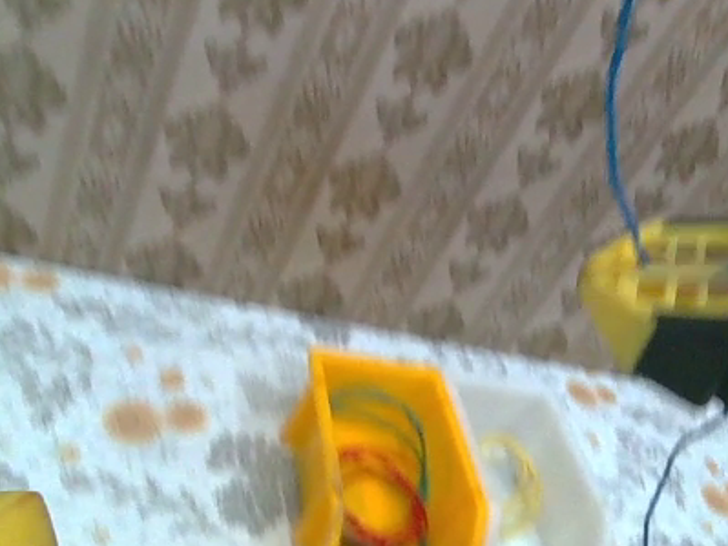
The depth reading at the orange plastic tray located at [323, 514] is 47.9 centimeters.
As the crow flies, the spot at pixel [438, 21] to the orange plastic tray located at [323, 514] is 37.1 centimeters.
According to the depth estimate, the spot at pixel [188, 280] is 66.7 centimeters from the camera.
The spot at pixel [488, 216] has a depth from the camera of 67.6 centimeters.
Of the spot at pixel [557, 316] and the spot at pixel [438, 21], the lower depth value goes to the spot at pixel [438, 21].
